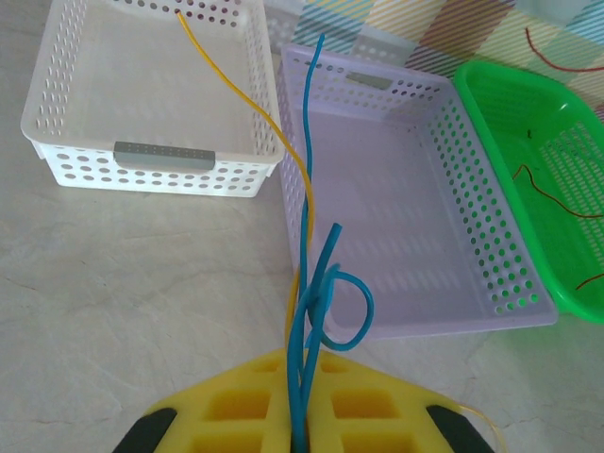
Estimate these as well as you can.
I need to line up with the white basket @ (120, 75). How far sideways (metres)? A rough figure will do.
0.20 left
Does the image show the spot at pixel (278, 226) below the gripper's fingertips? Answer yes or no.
no
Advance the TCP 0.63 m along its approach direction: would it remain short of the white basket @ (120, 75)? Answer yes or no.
no
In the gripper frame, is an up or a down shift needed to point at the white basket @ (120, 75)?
up
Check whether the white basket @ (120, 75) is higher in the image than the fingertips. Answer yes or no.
yes
